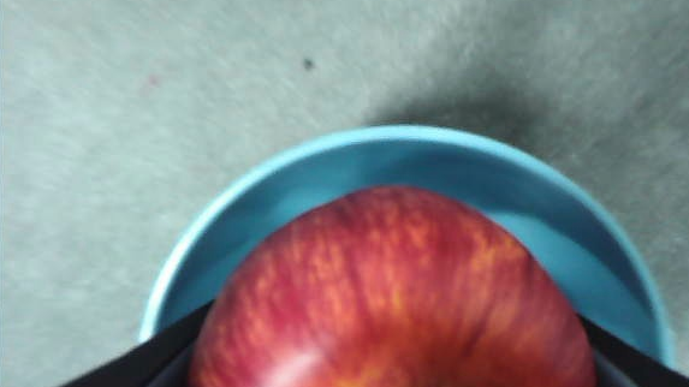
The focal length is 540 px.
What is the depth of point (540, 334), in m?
0.081
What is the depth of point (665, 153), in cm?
16.9
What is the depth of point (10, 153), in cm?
17.6
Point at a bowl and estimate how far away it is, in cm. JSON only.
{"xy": [581, 245], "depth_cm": 12.7}
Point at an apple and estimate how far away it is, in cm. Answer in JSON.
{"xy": [392, 320], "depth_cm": 7.5}
